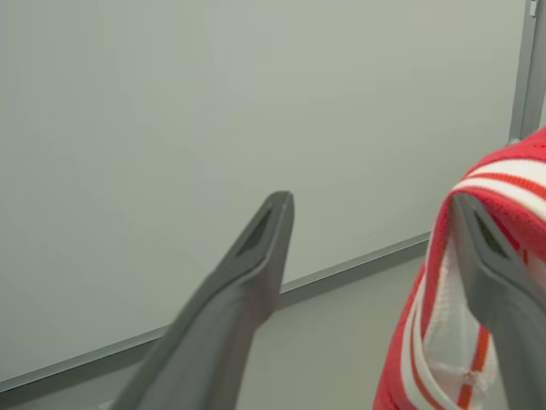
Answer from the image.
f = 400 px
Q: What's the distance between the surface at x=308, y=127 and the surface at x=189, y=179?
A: That's roughly 0.187 meters.
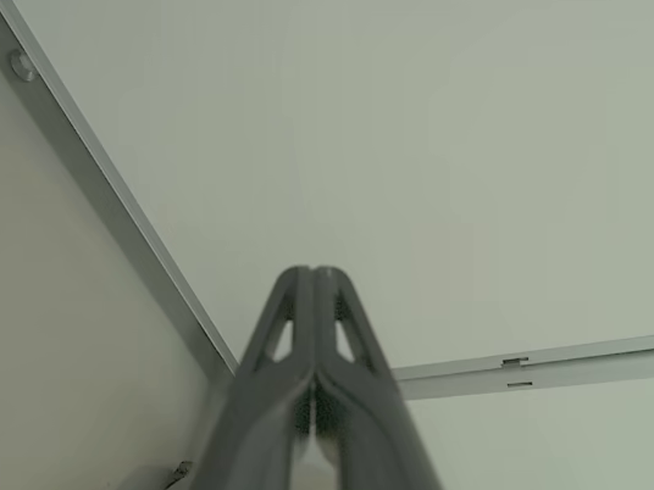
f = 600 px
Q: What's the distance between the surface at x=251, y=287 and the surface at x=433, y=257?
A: That's roughly 0.246 meters.
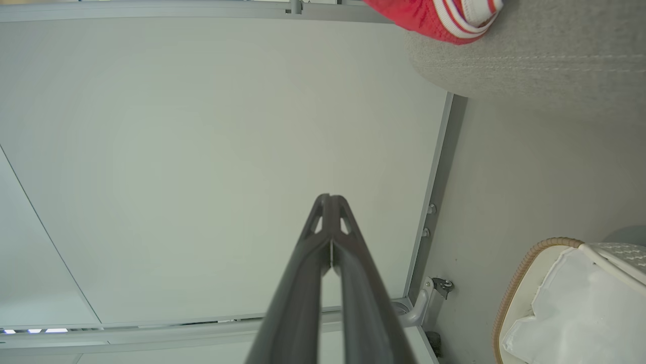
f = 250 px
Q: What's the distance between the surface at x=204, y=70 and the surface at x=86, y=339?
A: That's roughly 0.964 meters.
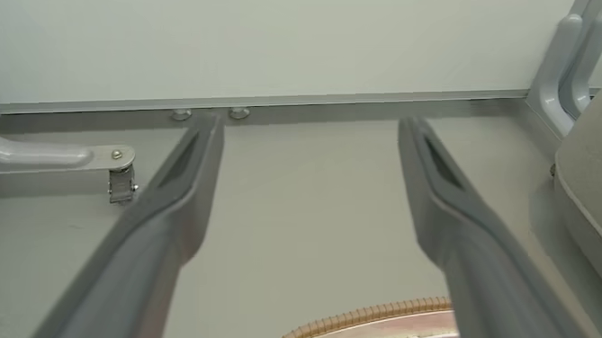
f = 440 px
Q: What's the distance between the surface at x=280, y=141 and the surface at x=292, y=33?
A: That's roughly 0.208 meters.
